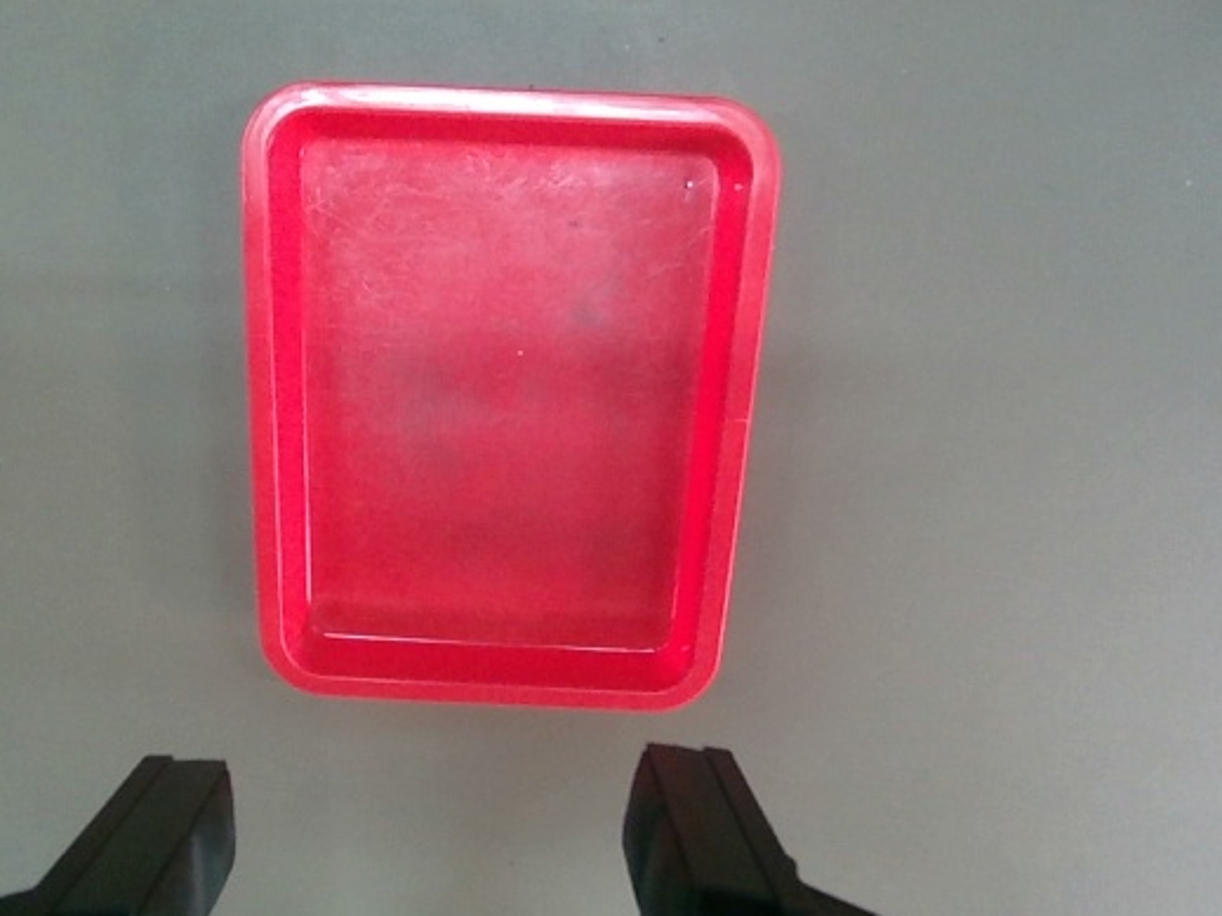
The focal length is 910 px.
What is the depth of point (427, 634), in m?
0.550
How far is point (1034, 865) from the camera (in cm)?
58.9
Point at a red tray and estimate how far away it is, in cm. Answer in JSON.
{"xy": [507, 288], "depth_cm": 48.9}
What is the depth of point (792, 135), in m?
0.462
